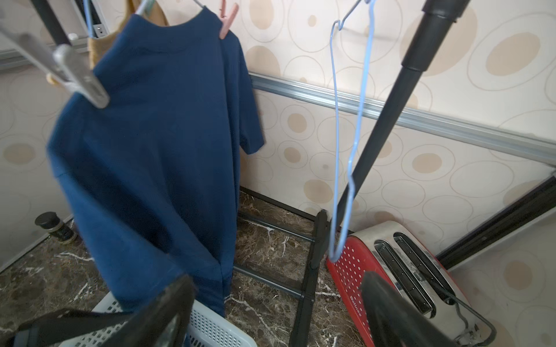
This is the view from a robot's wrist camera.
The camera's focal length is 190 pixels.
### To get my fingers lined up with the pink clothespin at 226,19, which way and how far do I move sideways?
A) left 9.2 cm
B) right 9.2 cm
A

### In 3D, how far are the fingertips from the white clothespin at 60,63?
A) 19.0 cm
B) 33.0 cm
A

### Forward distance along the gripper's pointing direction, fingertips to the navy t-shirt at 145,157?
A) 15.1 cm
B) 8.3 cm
A

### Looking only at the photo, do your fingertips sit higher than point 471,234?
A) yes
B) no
B

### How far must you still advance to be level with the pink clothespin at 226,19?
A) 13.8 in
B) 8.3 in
A

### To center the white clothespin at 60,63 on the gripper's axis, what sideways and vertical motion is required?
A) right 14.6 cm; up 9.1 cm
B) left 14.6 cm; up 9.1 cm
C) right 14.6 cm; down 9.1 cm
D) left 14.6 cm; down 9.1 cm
B

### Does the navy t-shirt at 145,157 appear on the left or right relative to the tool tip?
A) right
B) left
B

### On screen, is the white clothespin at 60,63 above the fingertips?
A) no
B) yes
B

